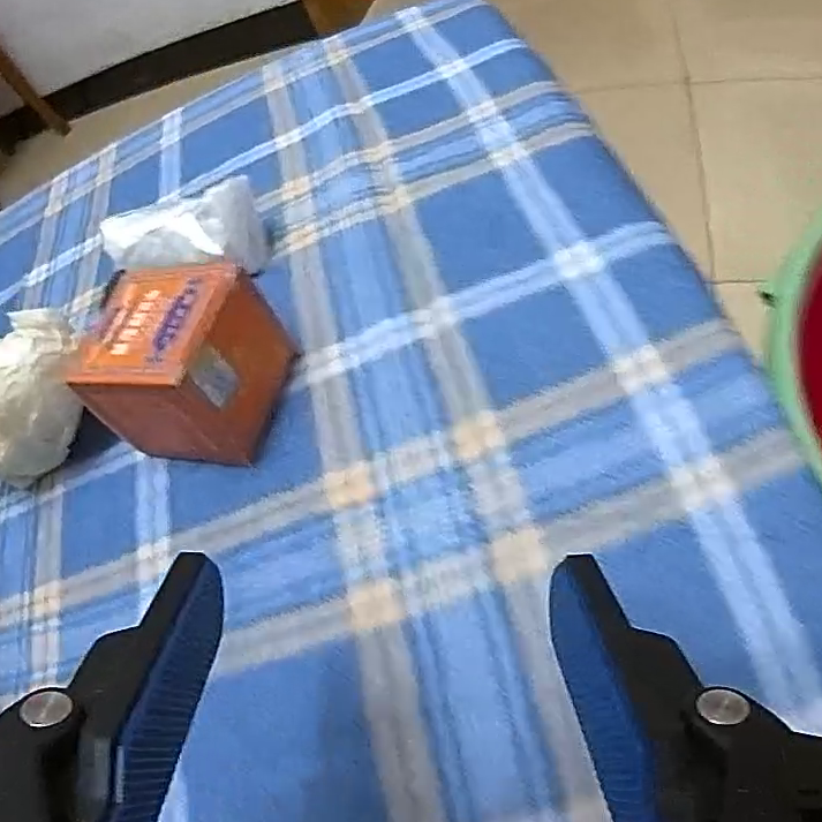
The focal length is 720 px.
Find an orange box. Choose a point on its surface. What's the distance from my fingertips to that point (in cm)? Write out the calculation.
Where the fingertips would meet: at (398, 580), depth ≈ 12.9 cm
Orange box: at (187, 362), depth ≈ 18.5 cm
Forward = object depth - fingertip depth = 18.5 - 12.9 = 5.6 cm
Right of the fingertips ≈ -5.6 cm
Down from the fingertips ≈ -4.2 cm
Distance = sqrt(forward^2 + right^2 + down^2) = sqrt(5.6^2 + (-5.6)^2 + (-4.2)^2) = 9.0 cm
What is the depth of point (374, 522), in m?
0.19
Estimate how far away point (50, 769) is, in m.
0.07
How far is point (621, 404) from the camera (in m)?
0.18
